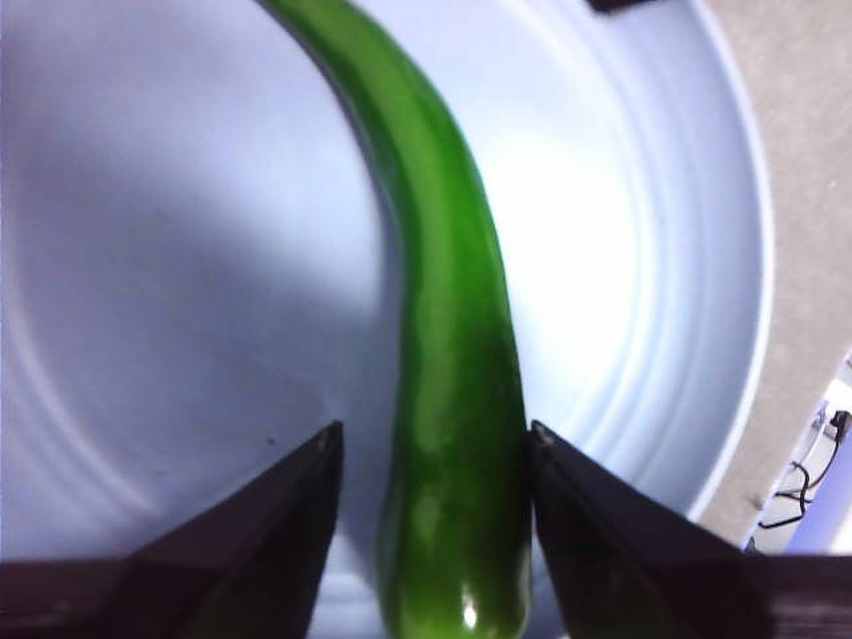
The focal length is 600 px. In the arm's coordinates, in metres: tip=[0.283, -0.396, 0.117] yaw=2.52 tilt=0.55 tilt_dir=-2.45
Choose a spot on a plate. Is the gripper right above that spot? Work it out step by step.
Plate: at (226, 203)
Spot straight below the gripper: (434, 442)
Offset right in the image ≈ -0.061 m
Offset up in the image ≈ 0.079 m
Image right, in the arm's axes = (cos(yaw), sin(yaw)) = (cos(2.52), sin(2.52)) = (-0.813, 0.582)
Image up, in the arm's axes = (-sin(yaw), cos(yaw)) = (-0.582, -0.813)
Move = offset right × image right + offset up × image up = -0.061 × (-0.813, 0.582) + 0.079 × (-0.582, -0.813) = (0.004, -0.100) m
New position = tip + move = (0.283, -0.396) + (0.004, -0.100) = (0.287, -0.496) m
Distance to move = √(0.004² + (-0.100)²) = 0.100 m
Lined up (within 0.02 m)? 0.100 ≥ 0.02, so no
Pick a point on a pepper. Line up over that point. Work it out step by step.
Pepper: at (454, 531)
Spot straight below the gripper: (434, 442)
Offset right in the image ≈ 0.003 m
Offset up in the image ≈ -0.018 m
Image right, in the arm's axes = (cos(yaw), sin(yaw)) = (cos(2.52), sin(2.52)) = (-0.813, 0.582)
Image up, in the arm's axes = (-sin(yaw), cos(yaw)) = (-0.582, -0.813)
Move = offset right × image right + offset up × image up = 0.003 × (-0.813, 0.582) + (-0.018) × (-0.582, -0.813) = (0.008, 0.016) m
New position = tip + move = (0.283, -0.396) + (0.008, 0.016) = (0.291, -0.380) m
Distance to move = √(0.008² + 0.016²) = 0.018 m
Lined up already (within 0.02 m)? 0.018 < 0.02, so yes
